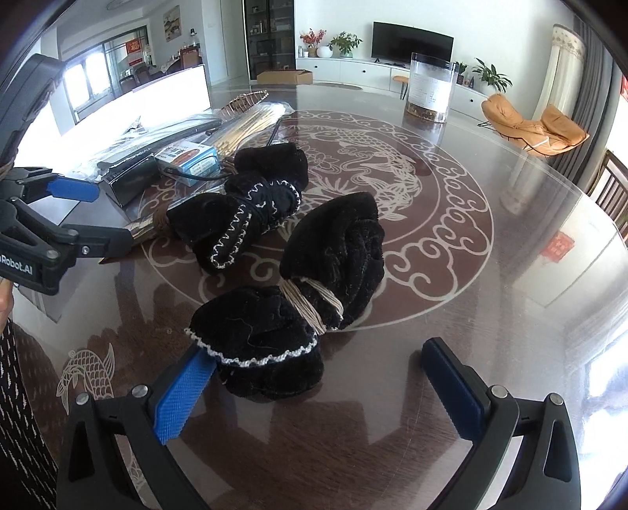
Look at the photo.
How far from the camera would you say pixel x=256, y=423 is?
Answer: 0.089 metres
How far back from the lens is pixel x=483, y=108?
Answer: 1.236 metres
In this picture, how far from the camera is pixel x=409, y=320?
Answer: 0.121 metres
